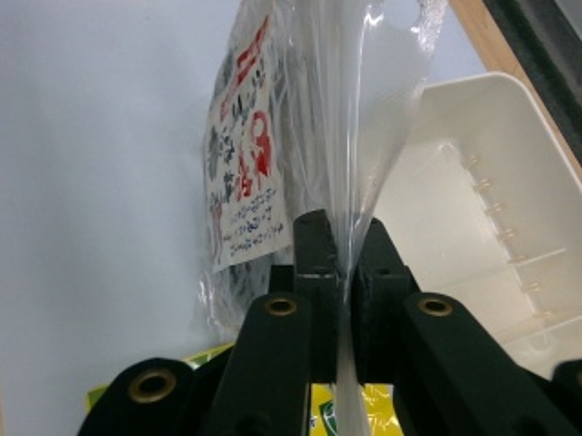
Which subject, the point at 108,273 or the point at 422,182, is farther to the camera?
the point at 422,182

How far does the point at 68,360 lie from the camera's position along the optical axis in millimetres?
280

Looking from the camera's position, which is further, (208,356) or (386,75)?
(208,356)

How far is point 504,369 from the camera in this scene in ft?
0.18

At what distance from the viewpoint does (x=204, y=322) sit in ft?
0.99

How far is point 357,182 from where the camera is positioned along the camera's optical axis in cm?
9.1

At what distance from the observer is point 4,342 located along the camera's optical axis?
27.9cm

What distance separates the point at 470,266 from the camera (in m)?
0.34

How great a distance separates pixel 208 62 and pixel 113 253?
0.20 m

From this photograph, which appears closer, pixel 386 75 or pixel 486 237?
pixel 386 75

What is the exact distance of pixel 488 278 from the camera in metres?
0.34

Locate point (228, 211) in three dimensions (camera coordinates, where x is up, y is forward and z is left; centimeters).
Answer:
(0.3, 19.1, 3.0)

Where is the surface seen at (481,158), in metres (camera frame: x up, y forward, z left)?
(0.055, 0.360, -0.176)

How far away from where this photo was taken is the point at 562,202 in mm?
292

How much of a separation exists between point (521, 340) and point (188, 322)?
10.73 inches

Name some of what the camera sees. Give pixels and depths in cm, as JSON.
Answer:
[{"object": "white tray", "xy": [517, 226], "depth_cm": 33.8}]

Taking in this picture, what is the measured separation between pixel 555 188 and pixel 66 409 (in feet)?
1.27

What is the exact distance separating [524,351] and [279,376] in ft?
1.13
